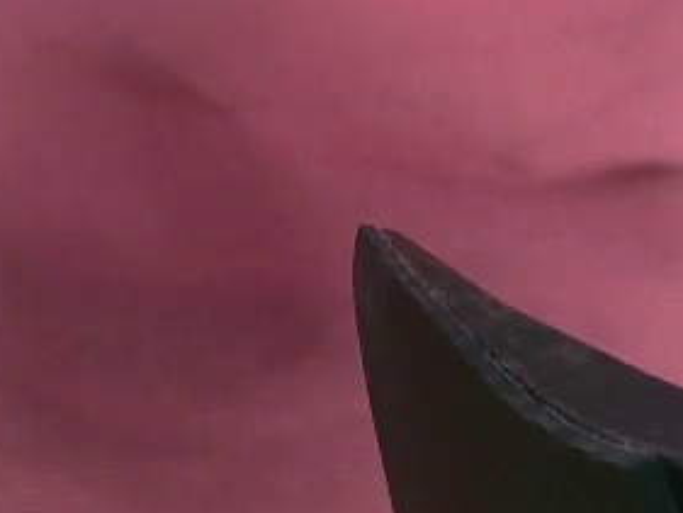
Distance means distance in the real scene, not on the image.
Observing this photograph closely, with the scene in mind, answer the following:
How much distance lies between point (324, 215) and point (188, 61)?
0.132 ft

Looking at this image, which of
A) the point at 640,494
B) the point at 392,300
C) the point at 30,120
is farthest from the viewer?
the point at 30,120

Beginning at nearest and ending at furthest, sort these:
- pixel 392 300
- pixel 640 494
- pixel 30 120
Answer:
pixel 640 494
pixel 392 300
pixel 30 120

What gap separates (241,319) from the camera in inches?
7.42

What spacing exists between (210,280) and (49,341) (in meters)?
0.034

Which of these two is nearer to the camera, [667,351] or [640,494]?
[640,494]

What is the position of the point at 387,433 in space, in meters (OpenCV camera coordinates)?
(0.006, 0.024, 0.137)

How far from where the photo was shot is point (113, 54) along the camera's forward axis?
0.591ft

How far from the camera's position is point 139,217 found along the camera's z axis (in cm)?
18.4

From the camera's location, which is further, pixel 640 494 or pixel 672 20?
pixel 672 20

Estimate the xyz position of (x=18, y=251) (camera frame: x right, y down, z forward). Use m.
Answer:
(-0.063, -0.001, 0.181)

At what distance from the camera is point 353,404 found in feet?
0.625

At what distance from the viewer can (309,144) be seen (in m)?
0.188

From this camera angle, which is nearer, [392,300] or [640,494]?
[640,494]

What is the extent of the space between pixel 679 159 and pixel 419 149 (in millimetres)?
50

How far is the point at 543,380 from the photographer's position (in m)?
0.092

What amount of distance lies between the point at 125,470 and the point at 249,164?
64mm

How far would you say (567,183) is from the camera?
19.6 cm

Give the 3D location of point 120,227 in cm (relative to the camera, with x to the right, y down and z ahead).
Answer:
(-4.3, -0.6, 18.3)

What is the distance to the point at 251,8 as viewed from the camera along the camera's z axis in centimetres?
18.2

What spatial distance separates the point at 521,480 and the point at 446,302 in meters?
0.030

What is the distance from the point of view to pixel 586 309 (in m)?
0.193
